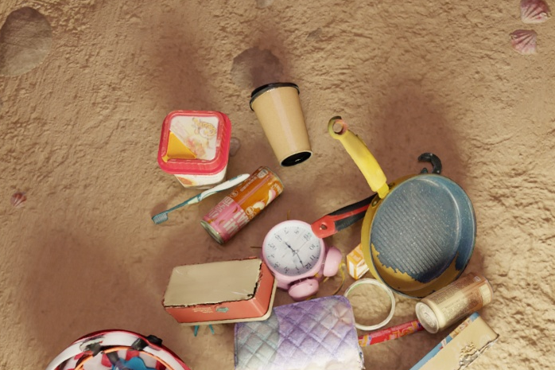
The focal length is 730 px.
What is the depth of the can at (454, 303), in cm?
114.9
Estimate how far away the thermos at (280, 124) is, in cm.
127.4
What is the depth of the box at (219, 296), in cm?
114.8
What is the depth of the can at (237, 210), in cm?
123.8
